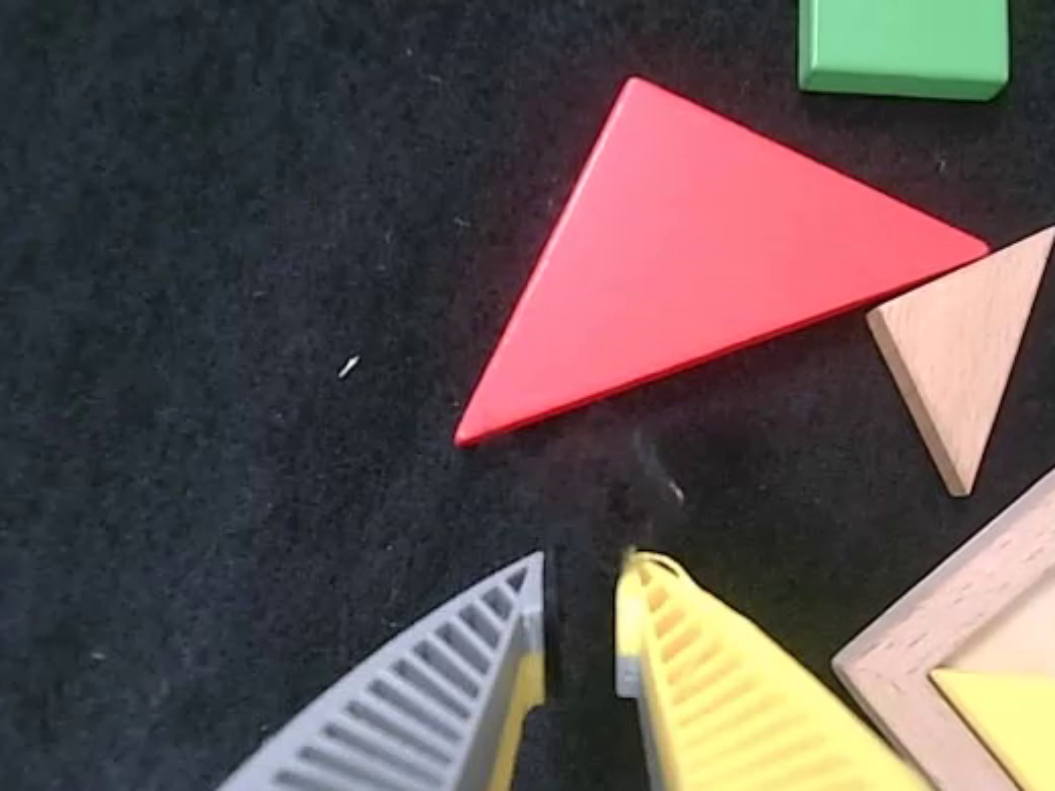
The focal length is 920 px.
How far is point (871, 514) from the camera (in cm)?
15.5
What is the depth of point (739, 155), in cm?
14.9
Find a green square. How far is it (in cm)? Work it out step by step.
Location: (903, 29)
Edges: (798, 34), (1009, 34)
Size in pixels = 1009 - 798 = 211 px
True size ≈ 3.5 cm
Depth = focal length * true size / size in pixels = 920 * 3.5 / 211 = 15.3 cm
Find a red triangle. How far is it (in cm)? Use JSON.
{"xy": [696, 262], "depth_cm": 14.8}
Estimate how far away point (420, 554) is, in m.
0.151
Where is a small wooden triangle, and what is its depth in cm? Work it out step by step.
Location: (970, 353)
Edges: (867, 316), (1013, 365)
Size in pixels = sqrt((1013 - 867)^2 + (365 - 316)^2) = 154 px
True size ≈ 2.5 cm
Depth = focal length * true size / size in pixels = 920 * 2.5 / 154 = 14.9 cm
